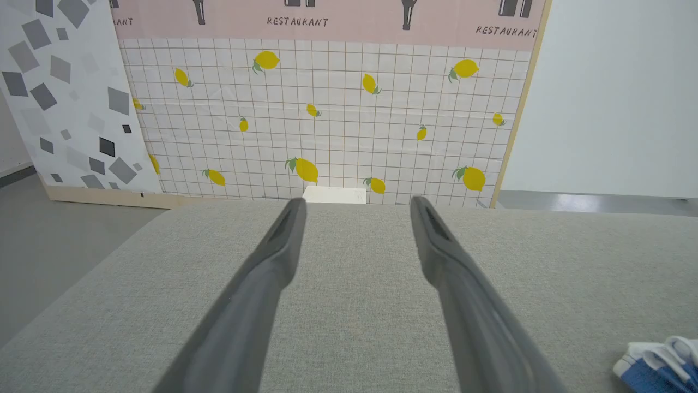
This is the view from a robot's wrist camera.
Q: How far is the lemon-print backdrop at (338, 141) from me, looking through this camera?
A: about 90.7 centimetres
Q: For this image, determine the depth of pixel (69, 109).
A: about 90.6 centimetres
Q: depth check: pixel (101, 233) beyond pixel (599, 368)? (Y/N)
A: Y
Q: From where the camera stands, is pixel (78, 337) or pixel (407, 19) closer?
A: pixel (78, 337)
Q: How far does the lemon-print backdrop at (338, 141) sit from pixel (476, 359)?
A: about 86.4 centimetres
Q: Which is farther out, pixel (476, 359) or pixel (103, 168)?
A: pixel (103, 168)
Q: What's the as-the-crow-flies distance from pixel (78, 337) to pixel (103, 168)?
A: about 106.8 centimetres
